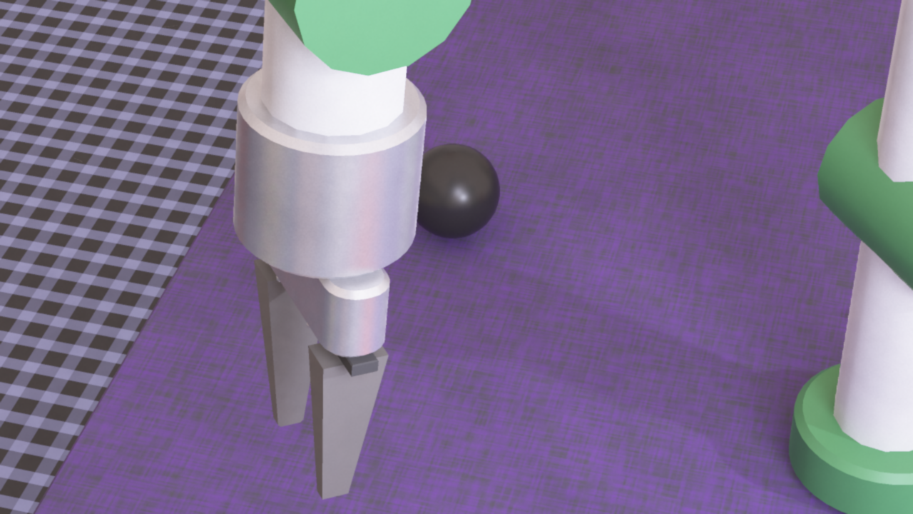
**Is it the case that the point at column 854, row 270 is closer to the camera than the point at column 72, row 270? (yes/no)**
yes

**The ball at column 456, row 191 is how far from the camera? (in inches)**
Looks like 49.9 inches.

**Which is the more distant of the point at column 873, row 295 and the point at column 347, row 310?**
The point at column 873, row 295, I'd say.

